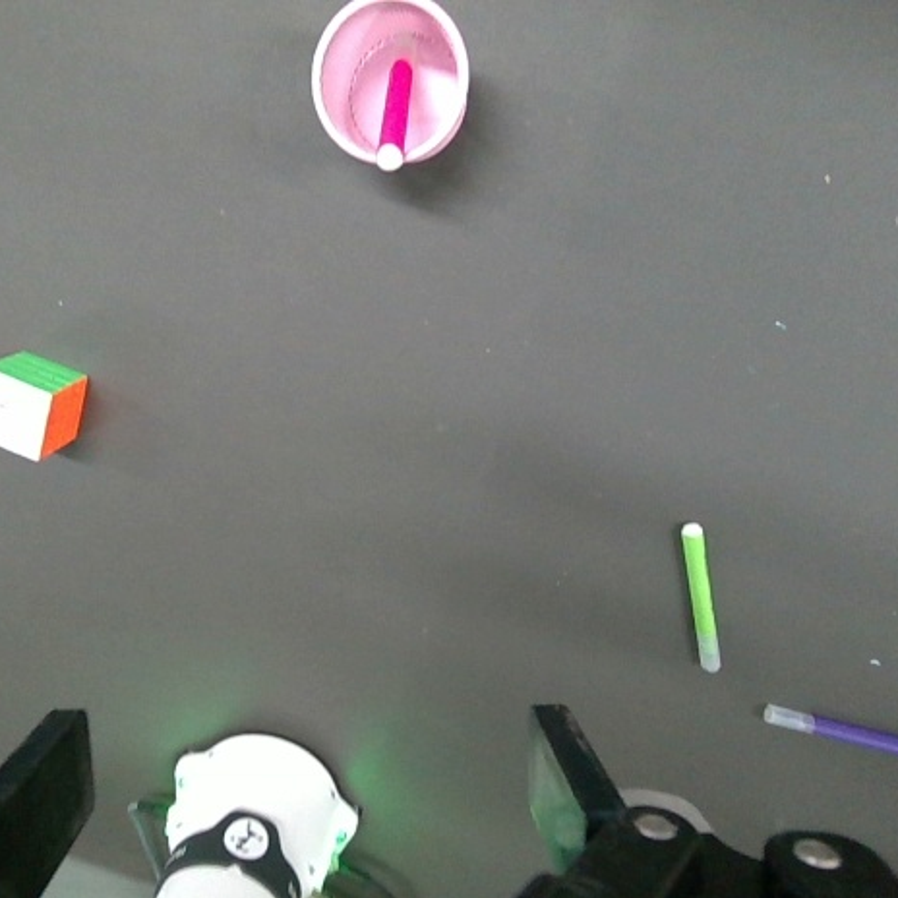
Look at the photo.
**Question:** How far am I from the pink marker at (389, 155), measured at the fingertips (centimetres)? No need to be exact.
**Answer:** 36 cm

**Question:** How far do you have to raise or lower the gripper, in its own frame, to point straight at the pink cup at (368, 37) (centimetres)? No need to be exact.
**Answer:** up: 30 cm

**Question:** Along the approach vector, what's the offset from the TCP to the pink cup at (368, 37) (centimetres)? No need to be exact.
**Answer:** 32 cm

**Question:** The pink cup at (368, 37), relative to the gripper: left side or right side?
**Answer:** right

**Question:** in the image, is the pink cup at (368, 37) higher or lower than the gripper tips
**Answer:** higher

